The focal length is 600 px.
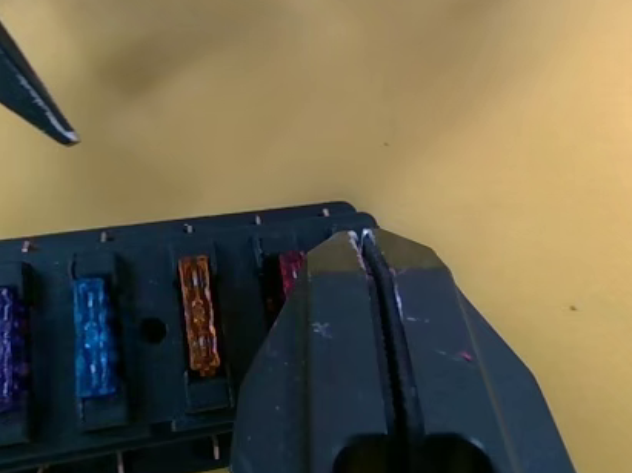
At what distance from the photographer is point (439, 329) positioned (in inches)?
2.73

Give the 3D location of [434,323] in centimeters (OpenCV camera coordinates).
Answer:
(1.3, 1.0, 7.0)

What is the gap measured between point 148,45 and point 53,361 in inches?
3.55

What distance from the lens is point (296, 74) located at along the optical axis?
155 millimetres

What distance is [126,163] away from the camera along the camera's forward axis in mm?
146

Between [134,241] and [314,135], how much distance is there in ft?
0.177

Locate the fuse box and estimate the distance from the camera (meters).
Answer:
(123, 353), 0.107 meters

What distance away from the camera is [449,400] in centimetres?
6.2

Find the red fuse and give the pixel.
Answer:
(289, 277)

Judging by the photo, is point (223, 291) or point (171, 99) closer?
point (223, 291)

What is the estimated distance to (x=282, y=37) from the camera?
0.158 metres

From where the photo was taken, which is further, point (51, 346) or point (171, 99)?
point (171, 99)

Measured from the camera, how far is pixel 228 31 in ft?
0.523

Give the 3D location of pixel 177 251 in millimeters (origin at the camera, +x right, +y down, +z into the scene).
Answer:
(-26, 3, 115)

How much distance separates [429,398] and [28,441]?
0.072 metres

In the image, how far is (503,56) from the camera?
0.155m

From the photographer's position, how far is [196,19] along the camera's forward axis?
6.34 inches
